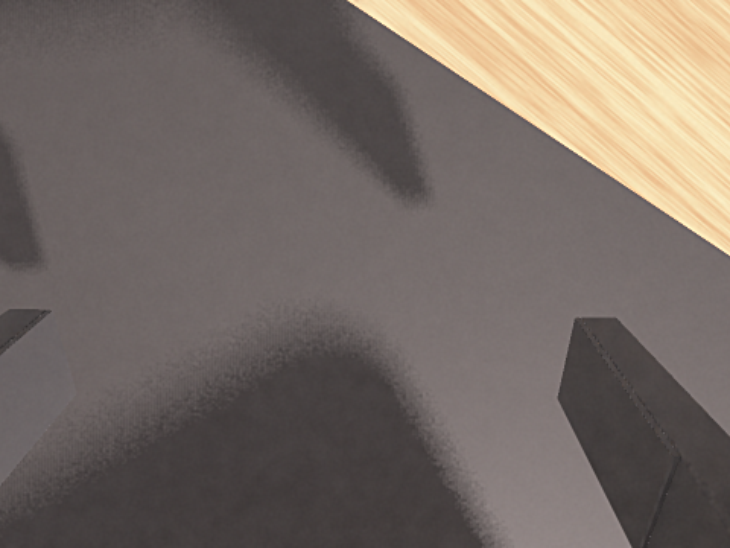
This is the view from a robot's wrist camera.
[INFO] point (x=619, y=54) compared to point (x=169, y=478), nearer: point (x=169, y=478)
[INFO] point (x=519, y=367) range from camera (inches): 5.3
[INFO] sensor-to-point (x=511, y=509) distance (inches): 5.1
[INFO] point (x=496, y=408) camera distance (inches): 5.2
